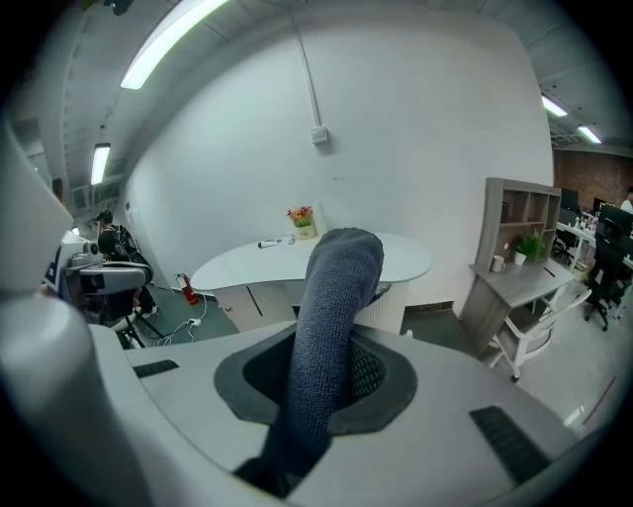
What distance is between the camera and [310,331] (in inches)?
2.91

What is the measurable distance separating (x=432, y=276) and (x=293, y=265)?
0.981 metres

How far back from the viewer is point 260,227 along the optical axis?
42.59 inches

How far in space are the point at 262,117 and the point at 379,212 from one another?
96.8cm

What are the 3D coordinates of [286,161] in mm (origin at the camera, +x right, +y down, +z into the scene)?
(-200, -555, 848)

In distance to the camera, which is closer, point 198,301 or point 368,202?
point 368,202

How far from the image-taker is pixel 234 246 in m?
1.223

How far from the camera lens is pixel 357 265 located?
0.101 meters

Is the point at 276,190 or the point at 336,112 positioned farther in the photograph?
the point at 276,190

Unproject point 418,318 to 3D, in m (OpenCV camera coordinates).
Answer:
(0.799, 0.537, 1.006)

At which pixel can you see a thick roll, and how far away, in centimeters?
[335,296], 8.6 centimeters

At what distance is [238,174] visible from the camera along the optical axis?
0.950m

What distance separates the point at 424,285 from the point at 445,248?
31.6 cm

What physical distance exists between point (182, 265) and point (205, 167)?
1.448m

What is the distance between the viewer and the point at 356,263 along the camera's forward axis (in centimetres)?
10.2

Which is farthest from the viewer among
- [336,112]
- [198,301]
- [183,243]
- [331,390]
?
[198,301]

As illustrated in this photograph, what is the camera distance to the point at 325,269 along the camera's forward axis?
0.100 m

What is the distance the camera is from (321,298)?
0.285 feet
